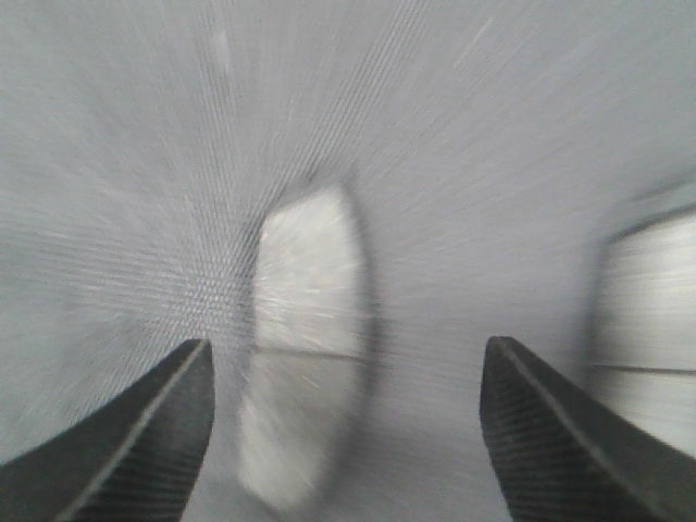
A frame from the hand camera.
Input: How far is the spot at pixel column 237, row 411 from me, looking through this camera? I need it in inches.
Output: 7.5
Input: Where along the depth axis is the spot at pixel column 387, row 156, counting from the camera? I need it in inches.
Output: 7.0
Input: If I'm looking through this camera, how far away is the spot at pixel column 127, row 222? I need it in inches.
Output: 7.2
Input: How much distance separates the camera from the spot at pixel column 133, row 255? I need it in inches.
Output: 7.3
